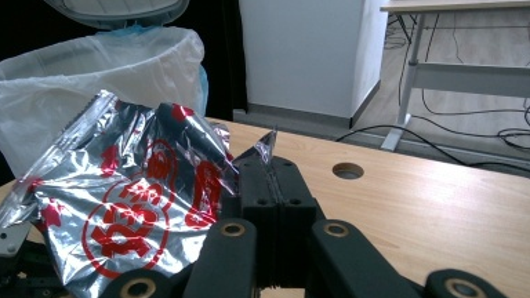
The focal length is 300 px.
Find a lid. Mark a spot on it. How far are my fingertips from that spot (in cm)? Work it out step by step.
Where the fingertips would meet: pixel (263, 181), depth ≈ 11.2 cm
Lid: pixel (106, 14), depth ≈ 37.7 cm
Ahead = object depth − fingertip depth = 37.7 − 11.2 = 26.5 cm
Right of the fingertips ≈ -17.7 cm
Down from the fingertips ≈ -19.6 cm
Total distance = √(ahead² + right² + down²) = √(26.5² + (-17.7)² + (-19.6)²) = 37.4 cm
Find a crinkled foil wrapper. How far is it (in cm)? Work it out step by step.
Position in the image: (127, 184)
Edge pixels: (59, 272), (201, 117)
Apparent span = √((201 − 59)² + (272 − 117)²) = 210 px
True span ≈ 9.2 cm
Distance = focal length × true span ÷ apparent span = 300 × 9.2 ÷ 210 = 13.1 cm
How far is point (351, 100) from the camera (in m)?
1.802
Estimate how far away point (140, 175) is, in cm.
15.1
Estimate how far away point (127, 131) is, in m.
0.165
